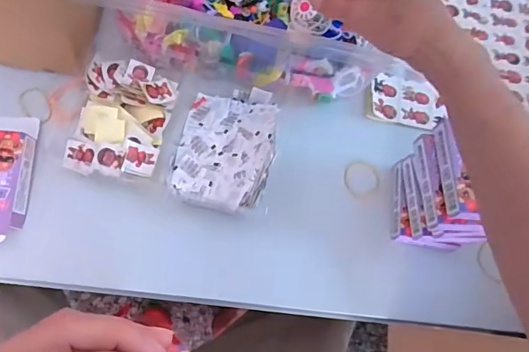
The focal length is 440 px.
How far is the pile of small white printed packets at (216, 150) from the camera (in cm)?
48.2
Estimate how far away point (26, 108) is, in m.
0.513
